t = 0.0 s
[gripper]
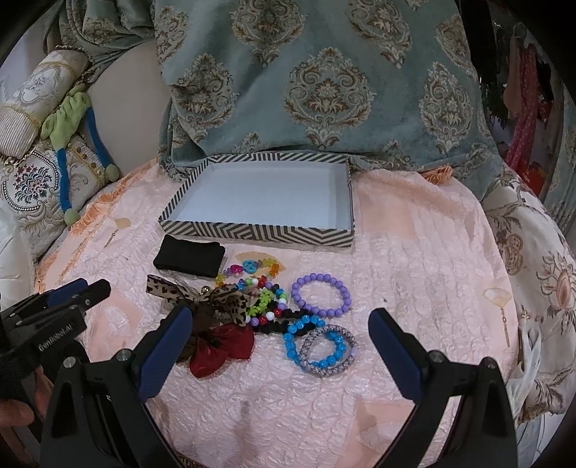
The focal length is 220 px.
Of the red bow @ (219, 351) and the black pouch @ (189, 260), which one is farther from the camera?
black pouch
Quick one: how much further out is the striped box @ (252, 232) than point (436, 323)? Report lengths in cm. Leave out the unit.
12.0
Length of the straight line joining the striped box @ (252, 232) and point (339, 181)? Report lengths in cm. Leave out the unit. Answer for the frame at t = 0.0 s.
21.7
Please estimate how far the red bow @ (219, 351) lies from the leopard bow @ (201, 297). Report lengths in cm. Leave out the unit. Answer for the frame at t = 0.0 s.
6.7
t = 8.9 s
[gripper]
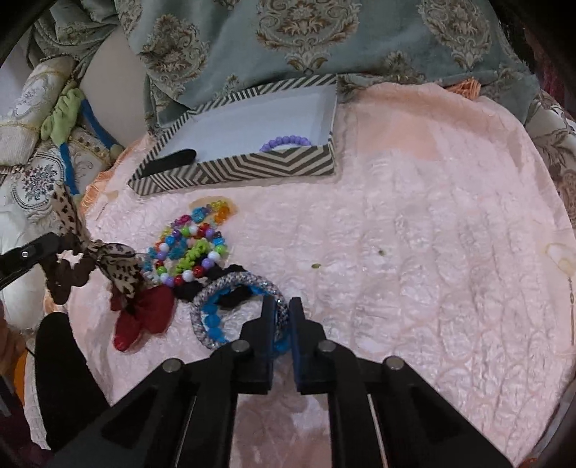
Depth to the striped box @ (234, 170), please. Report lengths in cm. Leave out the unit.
22.5
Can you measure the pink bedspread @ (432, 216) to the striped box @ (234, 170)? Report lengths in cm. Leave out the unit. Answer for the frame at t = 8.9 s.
19.6
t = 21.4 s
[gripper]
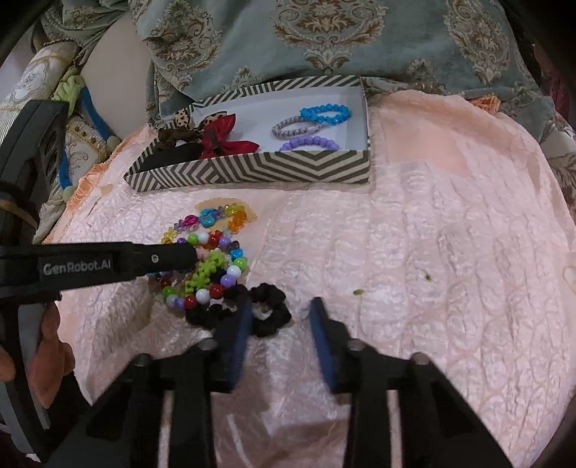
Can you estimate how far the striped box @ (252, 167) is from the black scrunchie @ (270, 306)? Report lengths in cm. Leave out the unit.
12.8
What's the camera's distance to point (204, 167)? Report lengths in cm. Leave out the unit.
20.8
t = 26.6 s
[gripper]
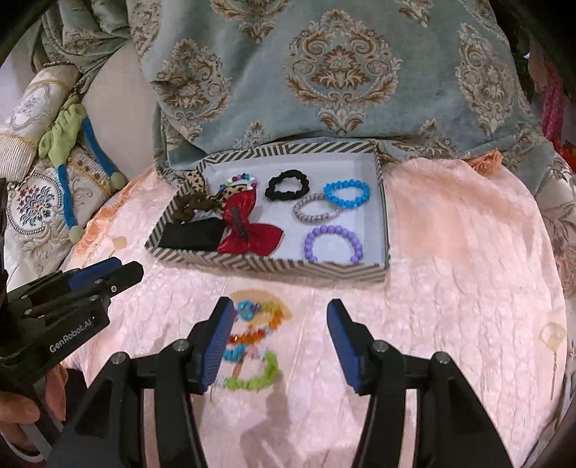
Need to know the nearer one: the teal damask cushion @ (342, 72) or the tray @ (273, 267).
tray
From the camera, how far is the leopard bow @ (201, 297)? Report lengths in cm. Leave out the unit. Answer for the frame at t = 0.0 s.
24.0
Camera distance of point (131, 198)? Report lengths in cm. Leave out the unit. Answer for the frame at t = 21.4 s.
27.4
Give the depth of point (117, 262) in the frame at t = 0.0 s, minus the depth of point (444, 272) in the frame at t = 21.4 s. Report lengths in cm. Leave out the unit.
19.4
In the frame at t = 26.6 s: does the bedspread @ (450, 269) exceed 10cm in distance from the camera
Yes.
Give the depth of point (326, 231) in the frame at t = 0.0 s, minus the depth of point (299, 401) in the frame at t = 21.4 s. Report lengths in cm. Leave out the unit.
20.2
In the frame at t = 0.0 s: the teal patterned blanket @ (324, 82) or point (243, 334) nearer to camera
point (243, 334)
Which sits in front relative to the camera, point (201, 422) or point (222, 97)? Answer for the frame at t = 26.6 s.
point (201, 422)
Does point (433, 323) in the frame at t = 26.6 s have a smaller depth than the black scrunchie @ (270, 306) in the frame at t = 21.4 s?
No.
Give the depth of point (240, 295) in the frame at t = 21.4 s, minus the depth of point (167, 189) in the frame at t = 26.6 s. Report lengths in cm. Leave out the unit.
-35.1
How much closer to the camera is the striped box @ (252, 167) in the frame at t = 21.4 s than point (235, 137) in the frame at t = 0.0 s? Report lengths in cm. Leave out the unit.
30.5
